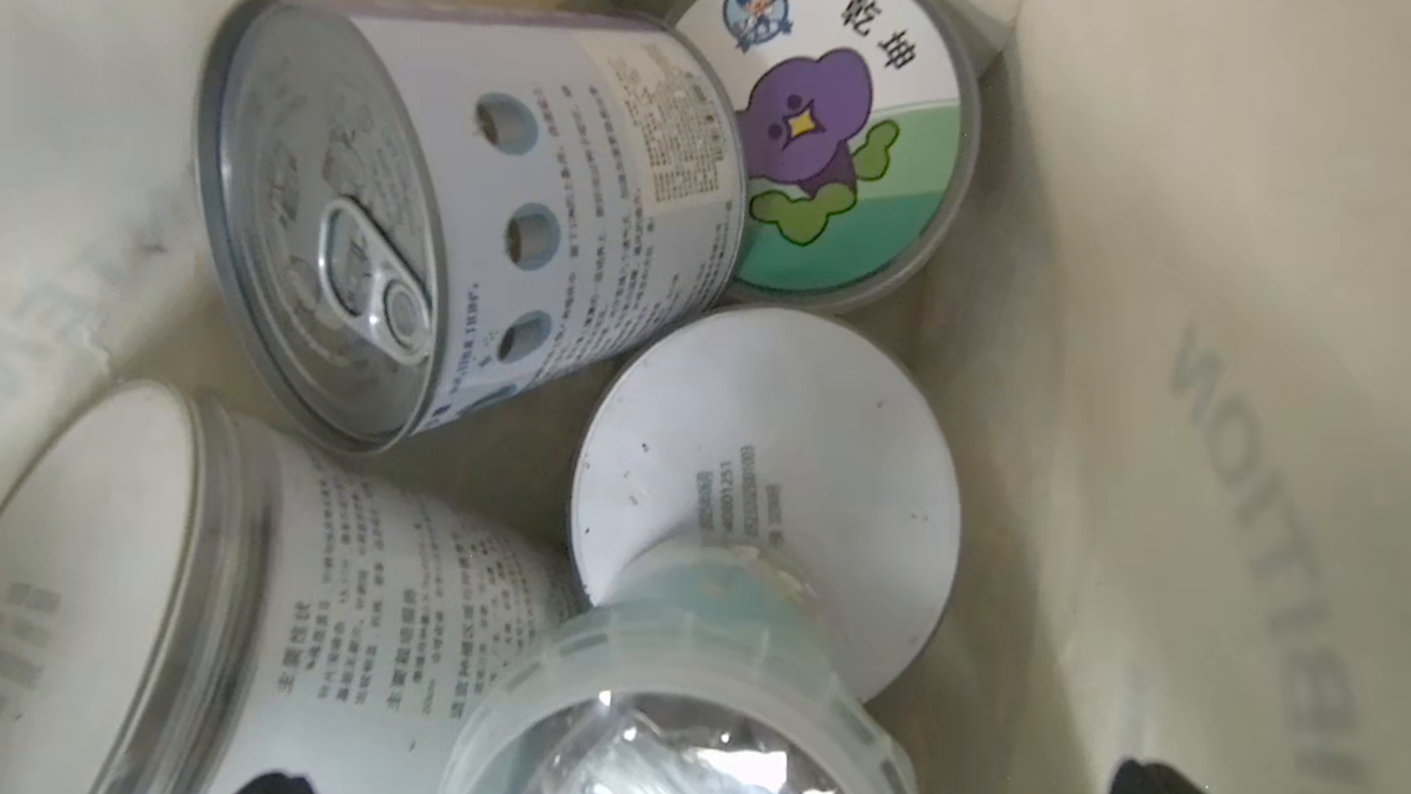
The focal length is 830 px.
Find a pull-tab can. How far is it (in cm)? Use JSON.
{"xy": [468, 179], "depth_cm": 13.1}
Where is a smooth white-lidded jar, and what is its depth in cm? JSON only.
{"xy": [220, 614], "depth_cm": 12.6}
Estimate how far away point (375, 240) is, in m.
0.137
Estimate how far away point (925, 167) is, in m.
0.188
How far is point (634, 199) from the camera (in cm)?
15.6
